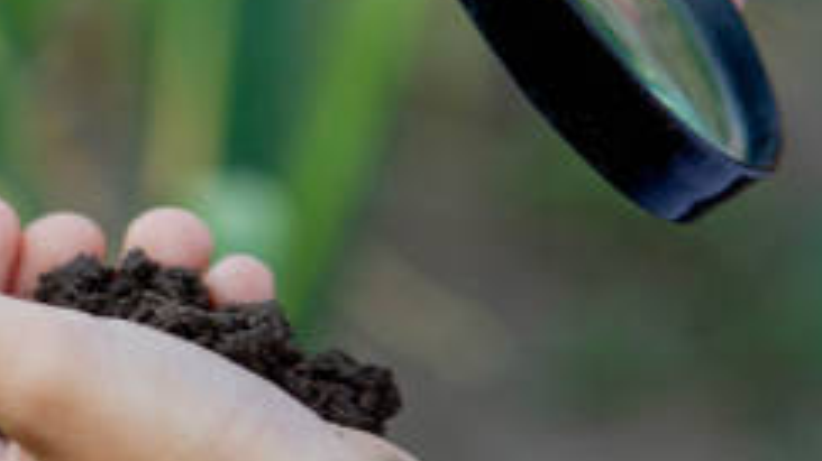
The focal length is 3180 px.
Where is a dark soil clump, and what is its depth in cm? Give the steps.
Location: (227, 334)
Edges: (58, 267), (399, 408)
Span in the image = √((399 − 58)² + (408 − 267)²) = 369 px
Actual span ≈ 5.8 cm
Depth = focal length × actual span ÷ span in the image = 3180 × 5.8 ÷ 369 = 50.0 cm
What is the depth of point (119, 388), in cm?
45.1
